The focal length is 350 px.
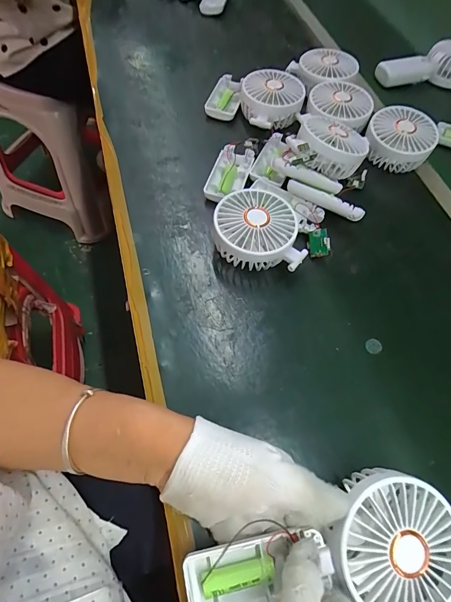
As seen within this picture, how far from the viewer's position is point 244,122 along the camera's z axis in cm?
50.5

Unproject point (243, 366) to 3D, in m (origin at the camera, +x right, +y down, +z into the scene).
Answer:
(0.018, 0.063, 0.333)

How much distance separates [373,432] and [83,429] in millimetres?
243

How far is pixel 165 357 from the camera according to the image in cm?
33.2

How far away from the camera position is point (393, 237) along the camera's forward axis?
422 millimetres

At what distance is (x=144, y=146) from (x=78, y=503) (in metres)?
0.425

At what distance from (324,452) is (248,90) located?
18.62 inches

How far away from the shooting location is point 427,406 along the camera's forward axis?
32.3cm

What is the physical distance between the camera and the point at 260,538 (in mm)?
234

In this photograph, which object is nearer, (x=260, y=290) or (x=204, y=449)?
(x=204, y=449)

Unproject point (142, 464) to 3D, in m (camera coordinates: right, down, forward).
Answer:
(-0.058, 0.114, 0.241)

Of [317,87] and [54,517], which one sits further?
[317,87]

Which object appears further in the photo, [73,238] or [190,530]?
[73,238]

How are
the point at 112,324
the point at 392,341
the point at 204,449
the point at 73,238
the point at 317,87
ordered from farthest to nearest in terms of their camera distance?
the point at 112,324
the point at 73,238
the point at 317,87
the point at 392,341
the point at 204,449

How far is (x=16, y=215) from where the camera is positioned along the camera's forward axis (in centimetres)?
115.9

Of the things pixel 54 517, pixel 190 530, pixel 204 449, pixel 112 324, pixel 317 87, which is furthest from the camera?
pixel 112 324

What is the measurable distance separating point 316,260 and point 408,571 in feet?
0.914

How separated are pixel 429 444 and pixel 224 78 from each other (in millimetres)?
552

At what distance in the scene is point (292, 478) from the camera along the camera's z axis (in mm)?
218

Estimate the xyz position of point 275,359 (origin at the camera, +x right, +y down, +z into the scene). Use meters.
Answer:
(0.049, 0.057, 0.337)

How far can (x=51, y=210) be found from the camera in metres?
1.105

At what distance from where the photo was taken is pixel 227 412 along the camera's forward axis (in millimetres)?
315

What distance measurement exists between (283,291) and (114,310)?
45.93 inches
